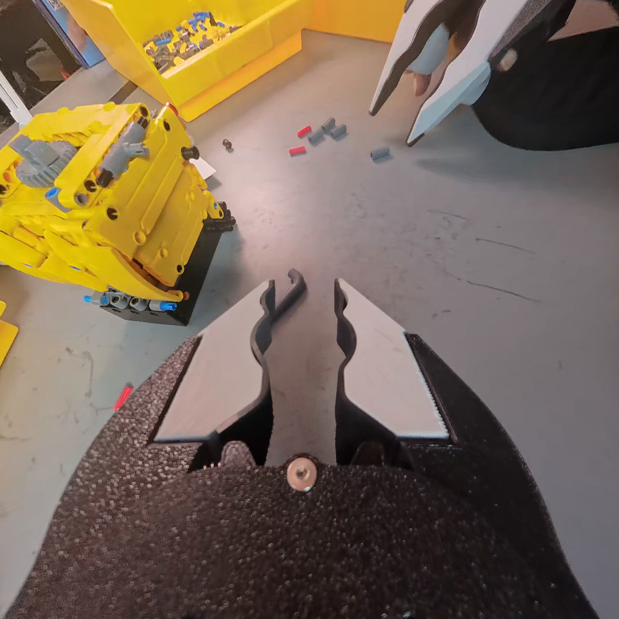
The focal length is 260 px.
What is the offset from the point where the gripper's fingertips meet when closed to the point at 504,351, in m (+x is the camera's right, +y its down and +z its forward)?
(0.114, 0.039, 0.000)

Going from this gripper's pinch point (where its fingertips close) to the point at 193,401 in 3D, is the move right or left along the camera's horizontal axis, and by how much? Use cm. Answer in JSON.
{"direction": "left", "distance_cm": 3.2}

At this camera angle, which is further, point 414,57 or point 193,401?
point 414,57

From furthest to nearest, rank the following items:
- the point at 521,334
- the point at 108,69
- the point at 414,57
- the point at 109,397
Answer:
the point at 108,69 → the point at 414,57 → the point at 109,397 → the point at 521,334

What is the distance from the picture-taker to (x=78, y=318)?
0.710 feet

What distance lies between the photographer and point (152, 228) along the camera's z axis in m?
0.14

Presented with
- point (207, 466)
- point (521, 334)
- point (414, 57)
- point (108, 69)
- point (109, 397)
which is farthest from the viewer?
point (108, 69)

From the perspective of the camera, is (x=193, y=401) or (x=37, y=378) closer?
(x=193, y=401)

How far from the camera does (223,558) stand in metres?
0.04

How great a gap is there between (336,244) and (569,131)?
196 millimetres

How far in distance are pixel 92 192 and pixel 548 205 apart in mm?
281

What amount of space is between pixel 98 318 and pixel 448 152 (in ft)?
1.08

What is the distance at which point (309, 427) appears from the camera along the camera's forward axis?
0.15 meters

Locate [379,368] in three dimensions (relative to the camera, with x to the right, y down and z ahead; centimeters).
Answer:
(2.2, 1.8, 8.2)

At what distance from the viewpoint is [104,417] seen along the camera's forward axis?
17.6 centimetres

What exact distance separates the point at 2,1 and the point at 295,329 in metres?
1.96

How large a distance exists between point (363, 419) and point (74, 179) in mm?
151

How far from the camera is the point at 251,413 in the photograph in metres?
0.07

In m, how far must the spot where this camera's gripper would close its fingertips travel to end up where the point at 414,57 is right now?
0.22

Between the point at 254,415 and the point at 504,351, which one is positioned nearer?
the point at 254,415

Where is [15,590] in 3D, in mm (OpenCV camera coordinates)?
(-161, 153, 142)

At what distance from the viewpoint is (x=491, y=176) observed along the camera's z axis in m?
0.21

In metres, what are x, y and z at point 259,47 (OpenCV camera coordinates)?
(-0.058, -0.300, 0.298)

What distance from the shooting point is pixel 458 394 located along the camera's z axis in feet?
0.24

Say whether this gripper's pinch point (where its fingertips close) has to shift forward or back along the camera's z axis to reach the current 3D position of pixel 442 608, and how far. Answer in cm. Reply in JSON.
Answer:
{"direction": "back", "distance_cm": 11.5}

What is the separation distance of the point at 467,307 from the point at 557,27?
0.24m

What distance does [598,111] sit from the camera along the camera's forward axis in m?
0.19
